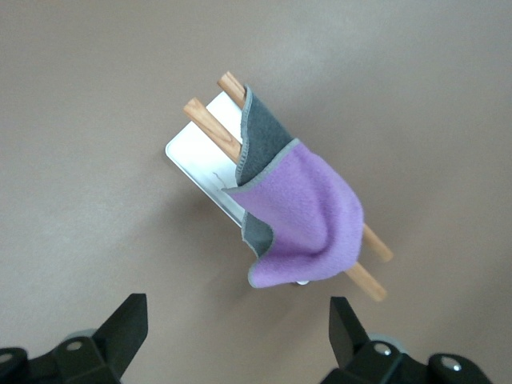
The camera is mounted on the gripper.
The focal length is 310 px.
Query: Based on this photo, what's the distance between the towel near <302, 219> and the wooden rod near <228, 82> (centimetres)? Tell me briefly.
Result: The estimated distance from the wooden rod near <228, 82> to the towel near <302, 219> is 13.2 cm.
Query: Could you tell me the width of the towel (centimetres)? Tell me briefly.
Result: The span of the towel from edge to edge is 9.2 cm.
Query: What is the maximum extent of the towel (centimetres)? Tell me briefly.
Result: In the real world, the longest dimension of the towel is about 15.0 cm.
